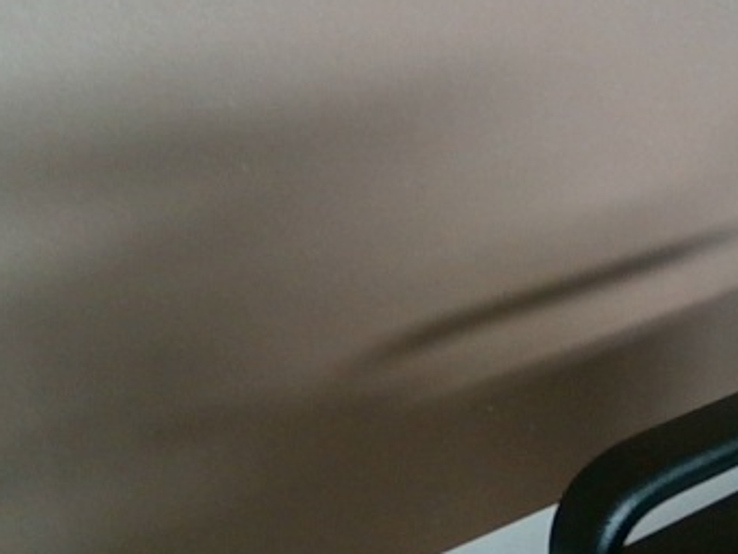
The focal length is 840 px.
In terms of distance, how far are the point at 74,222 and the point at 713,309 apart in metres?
0.253

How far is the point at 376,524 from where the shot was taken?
1.020 feet

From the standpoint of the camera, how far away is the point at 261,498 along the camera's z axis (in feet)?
0.951

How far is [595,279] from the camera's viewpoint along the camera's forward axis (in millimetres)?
319

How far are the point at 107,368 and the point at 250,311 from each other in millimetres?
44

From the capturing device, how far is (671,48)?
0.304 m

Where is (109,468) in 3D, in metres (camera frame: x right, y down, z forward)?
(-0.077, 0.058, 0.267)

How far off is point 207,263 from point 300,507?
0.094 metres

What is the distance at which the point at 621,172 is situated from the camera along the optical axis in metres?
0.311

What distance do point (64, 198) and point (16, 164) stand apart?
0.015 metres

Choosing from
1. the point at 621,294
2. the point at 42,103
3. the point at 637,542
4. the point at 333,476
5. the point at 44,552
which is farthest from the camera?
the point at 621,294

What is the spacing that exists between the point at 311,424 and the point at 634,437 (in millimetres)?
149

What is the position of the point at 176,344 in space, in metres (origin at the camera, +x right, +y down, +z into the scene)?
(-0.057, 0.020, 0.265)

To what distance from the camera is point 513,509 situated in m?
0.335

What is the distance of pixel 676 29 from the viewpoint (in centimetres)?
30.3

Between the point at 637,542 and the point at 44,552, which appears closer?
the point at 637,542

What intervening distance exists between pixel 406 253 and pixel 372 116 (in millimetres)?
48

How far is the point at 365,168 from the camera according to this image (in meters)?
0.271

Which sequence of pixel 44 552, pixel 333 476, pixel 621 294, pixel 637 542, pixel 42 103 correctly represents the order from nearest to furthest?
pixel 637 542
pixel 42 103
pixel 44 552
pixel 333 476
pixel 621 294

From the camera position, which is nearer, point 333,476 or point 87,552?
point 87,552

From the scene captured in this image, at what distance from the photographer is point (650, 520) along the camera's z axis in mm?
174

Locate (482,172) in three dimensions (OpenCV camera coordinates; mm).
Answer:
(40, -36, 288)
